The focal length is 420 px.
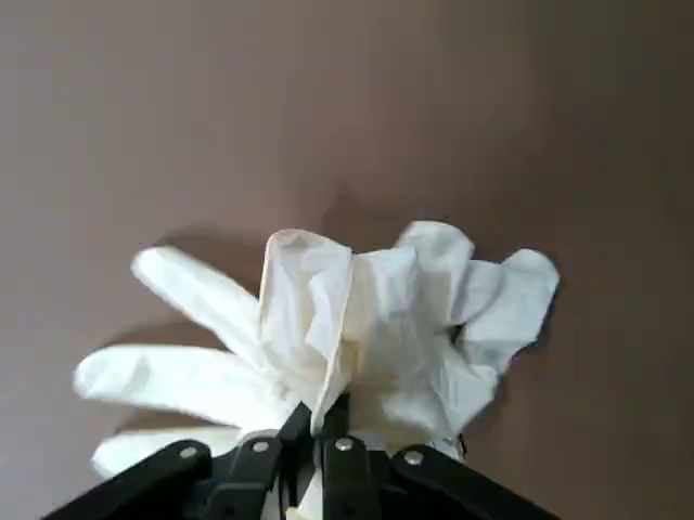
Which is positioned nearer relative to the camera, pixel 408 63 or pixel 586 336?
pixel 408 63

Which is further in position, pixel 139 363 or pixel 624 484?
pixel 624 484

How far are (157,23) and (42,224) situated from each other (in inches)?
3.51

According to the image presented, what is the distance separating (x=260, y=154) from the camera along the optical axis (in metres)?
0.170

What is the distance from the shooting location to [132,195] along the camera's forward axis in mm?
164

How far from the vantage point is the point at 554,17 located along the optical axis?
0.602ft

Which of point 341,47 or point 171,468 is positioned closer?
point 171,468

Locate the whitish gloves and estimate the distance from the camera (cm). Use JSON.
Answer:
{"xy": [358, 314], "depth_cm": 14.9}

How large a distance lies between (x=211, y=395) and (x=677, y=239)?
228mm

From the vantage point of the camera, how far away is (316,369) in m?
0.153

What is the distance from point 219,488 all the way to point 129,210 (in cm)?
11.9

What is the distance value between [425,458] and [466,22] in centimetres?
17.1

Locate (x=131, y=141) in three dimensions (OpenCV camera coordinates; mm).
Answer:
(-84, -47, 162)

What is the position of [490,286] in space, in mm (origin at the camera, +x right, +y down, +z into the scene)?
(58, 10, 170)

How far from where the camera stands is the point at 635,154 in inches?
7.72

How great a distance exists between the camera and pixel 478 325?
0.170 meters

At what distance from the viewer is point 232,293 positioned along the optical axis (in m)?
0.164

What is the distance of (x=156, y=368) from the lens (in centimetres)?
16.7
